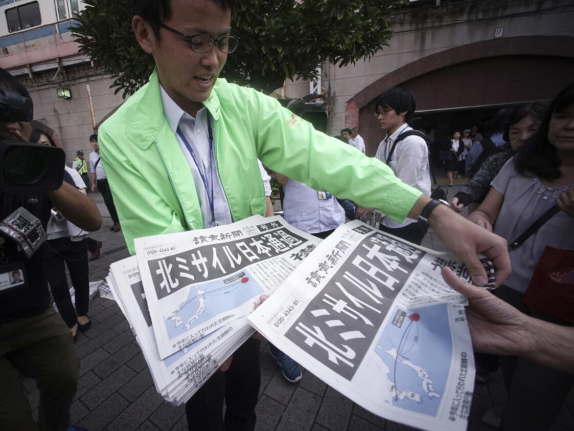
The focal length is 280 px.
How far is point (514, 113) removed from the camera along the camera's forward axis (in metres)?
2.18

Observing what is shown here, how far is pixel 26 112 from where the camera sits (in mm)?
1013

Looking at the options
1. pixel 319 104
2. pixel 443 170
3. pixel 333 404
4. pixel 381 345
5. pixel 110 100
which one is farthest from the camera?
pixel 443 170

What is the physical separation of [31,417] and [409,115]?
3.24m

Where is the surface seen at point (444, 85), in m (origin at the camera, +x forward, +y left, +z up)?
(8.79, -4.94, 4.04)

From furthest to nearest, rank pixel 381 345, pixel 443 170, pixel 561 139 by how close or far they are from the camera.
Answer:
pixel 443 170 → pixel 561 139 → pixel 381 345

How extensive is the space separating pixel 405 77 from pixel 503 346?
9599mm

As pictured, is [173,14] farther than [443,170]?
No

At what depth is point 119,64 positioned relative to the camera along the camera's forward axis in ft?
9.29

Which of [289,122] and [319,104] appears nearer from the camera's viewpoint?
[289,122]

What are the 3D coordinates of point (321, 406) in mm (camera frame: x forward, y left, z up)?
(1856, -227, -1250)

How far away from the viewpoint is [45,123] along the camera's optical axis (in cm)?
1194

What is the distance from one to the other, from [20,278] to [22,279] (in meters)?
0.01

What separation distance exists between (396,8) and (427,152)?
2.02 metres

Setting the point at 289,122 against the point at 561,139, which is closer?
the point at 289,122

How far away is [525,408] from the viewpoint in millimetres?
1292

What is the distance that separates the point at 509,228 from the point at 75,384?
2.36 m

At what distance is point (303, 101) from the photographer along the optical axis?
2.53 m

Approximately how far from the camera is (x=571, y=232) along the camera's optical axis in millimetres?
1269

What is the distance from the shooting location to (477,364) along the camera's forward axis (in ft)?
6.79

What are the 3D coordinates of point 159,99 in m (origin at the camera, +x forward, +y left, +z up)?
(1.02, 0.45, 0.41)

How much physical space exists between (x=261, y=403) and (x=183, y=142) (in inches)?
69.0

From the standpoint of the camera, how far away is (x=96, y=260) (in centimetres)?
437
